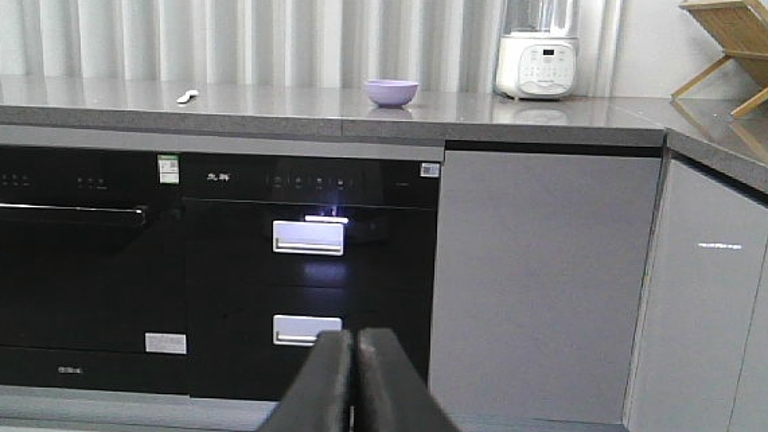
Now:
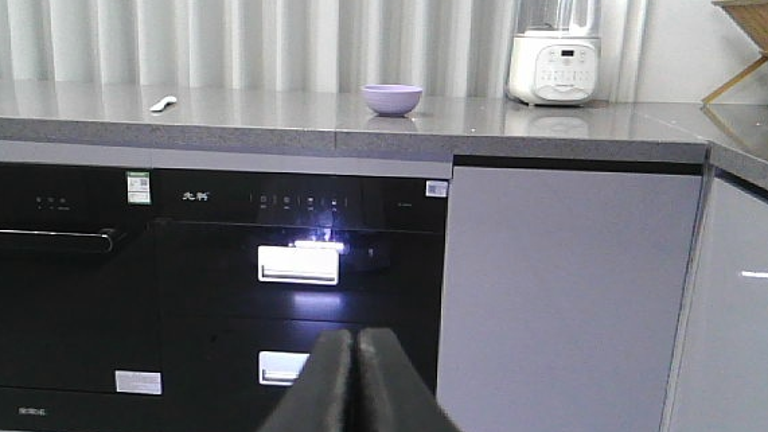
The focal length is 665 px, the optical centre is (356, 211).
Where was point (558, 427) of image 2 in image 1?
[538, 382]
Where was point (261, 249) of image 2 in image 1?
[276, 224]
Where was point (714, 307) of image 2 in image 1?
[670, 271]
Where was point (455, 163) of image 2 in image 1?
[446, 147]
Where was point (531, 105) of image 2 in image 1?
[516, 99]
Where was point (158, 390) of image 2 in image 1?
[183, 350]
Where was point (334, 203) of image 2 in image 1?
[340, 183]
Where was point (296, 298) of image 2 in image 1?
[307, 267]
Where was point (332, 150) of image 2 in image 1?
[339, 135]
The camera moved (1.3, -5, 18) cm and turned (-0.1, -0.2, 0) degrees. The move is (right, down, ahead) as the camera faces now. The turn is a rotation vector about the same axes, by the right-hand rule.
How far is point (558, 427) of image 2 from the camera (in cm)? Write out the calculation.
In image 1: (538, 382)
Lens distortion: small
With the camera's turn undone = (538, 382) rotated by (0.1, 0.2, 0) degrees = (540, 381)
Shift in y = 381 − 427 = -46 px
Pixels from centre = 381 − 211 = 170 px
Depth = (focal length × move down − pixels from centre × move ahead) ÷ shift = (665 × (-5) − 170 × 18) ÷ (-46) = (-3325 − 3060) ÷ (-46) = -6385 ÷ (-46) = 138.8 cm
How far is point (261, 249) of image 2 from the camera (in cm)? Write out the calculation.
In image 1: (276, 224)
Lens distortion: small
With the camera's turn undone = (276, 224) rotated by (0.1, 0.2, 0) degrees = (278, 223)
Shift in y = 223 − 249 = -26 px
Pixels from centre = 223 − 211 = 12 px
Depth = (focal length × move down − pixels from centre × move ahead) ÷ shift = (665 × (-5) − 12 × 18) ÷ (-26) = (-3325 − 216) ÷ (-26) = -3541 ÷ (-26) = 136.2 cm
